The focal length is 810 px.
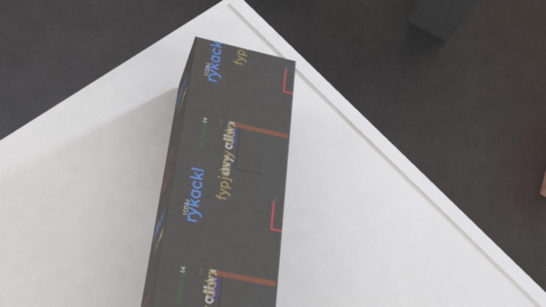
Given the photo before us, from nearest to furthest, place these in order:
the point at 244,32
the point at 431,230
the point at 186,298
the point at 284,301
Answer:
the point at 186,298
the point at 284,301
the point at 431,230
the point at 244,32

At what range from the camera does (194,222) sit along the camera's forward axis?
0.998ft

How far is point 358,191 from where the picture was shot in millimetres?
380

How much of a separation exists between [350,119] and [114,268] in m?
0.139

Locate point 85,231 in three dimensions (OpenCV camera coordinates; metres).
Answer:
(-0.077, 0.032, 0.332)

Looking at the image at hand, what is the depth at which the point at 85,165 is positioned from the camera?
1.136 ft

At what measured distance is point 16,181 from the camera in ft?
1.096

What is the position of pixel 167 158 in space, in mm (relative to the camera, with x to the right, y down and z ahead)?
(-46, 2, 353)

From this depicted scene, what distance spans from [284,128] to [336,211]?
0.184 feet

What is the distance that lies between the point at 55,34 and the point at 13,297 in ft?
4.935

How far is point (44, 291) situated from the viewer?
0.316 metres

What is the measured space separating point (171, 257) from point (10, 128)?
139.6 cm

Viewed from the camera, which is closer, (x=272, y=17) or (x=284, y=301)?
(x=284, y=301)

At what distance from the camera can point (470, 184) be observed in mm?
1861

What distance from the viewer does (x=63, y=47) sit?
1726mm

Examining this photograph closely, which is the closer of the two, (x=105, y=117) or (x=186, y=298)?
(x=186, y=298)

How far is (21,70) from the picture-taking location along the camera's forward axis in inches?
65.80

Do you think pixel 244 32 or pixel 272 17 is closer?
pixel 244 32

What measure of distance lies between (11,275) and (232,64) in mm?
124

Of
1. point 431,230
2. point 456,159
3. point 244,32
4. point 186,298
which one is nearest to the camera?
point 186,298

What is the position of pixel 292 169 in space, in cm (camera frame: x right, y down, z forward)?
(0.9, 0.7, 37.5)

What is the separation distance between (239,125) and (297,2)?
1.686 meters

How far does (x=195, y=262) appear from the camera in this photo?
29.7 centimetres
